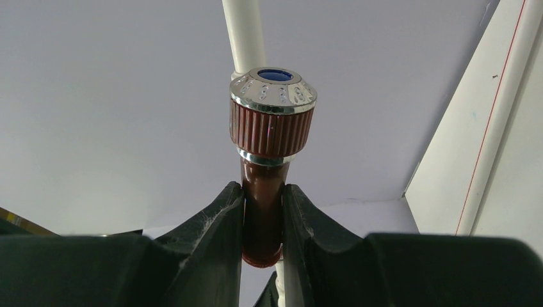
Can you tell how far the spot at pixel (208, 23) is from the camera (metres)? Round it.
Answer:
0.45
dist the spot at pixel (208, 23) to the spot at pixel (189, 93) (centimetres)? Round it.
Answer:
15
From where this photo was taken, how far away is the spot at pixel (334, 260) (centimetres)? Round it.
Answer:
5
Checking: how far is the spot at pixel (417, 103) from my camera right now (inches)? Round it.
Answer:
24
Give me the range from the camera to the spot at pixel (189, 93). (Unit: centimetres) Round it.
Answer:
55
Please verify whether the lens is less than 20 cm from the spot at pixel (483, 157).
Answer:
no
